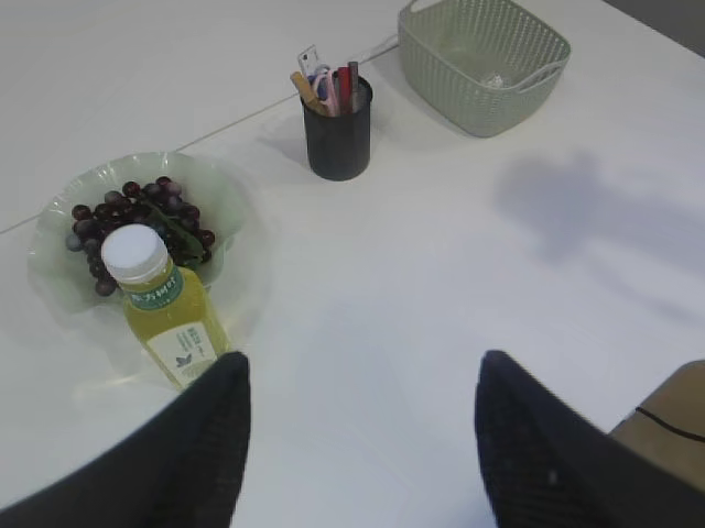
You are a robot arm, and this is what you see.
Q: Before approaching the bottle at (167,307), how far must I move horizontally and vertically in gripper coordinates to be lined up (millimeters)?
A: Left: 146 millimeters, then down: 120 millimeters.
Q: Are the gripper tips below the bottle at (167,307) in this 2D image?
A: Yes.
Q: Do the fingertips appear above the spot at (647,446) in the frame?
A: Yes.
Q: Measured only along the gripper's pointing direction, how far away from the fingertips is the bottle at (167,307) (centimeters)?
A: About 26.9 centimeters.
